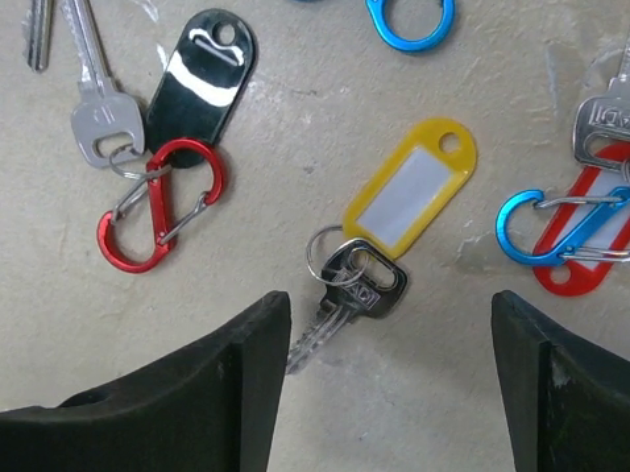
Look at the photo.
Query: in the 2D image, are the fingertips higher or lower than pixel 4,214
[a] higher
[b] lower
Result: b
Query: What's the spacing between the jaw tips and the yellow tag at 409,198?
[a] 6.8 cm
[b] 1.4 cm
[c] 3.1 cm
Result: c
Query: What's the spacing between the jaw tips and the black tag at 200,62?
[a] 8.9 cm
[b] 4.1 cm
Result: a
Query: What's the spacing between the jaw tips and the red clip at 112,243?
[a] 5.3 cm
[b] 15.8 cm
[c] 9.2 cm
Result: c
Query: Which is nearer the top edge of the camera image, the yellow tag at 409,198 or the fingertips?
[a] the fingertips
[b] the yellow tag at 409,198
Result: b
